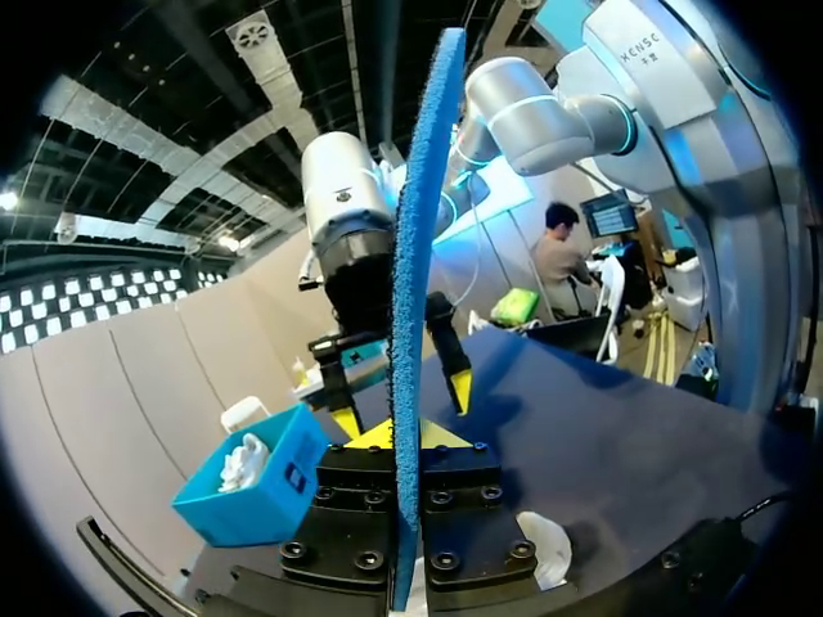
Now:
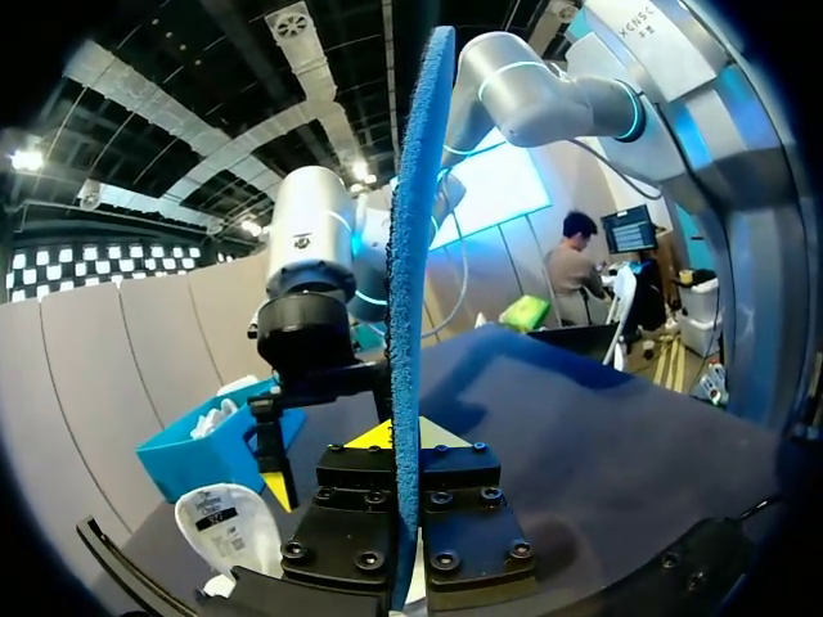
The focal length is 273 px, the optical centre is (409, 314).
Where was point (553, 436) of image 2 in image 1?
[573, 436]
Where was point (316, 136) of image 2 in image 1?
[285, 144]
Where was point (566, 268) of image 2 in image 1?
[552, 259]
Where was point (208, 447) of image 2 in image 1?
[256, 494]
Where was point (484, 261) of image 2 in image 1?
[470, 259]
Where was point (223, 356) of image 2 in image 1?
[221, 382]
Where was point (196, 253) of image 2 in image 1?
[176, 275]
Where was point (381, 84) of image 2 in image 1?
[346, 85]
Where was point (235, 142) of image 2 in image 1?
[205, 158]
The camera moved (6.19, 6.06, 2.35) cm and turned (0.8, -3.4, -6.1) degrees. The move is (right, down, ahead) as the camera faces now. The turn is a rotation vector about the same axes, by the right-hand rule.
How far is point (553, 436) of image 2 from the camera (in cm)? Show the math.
Match in image 1: (573, 436)
Lens distortion: too large to triangulate
Depth ≈ 28.8 cm
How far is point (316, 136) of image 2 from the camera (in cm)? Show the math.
Match in image 1: (285, 144)
Lens distortion: too large to triangulate
Depth ≈ 475.7 cm
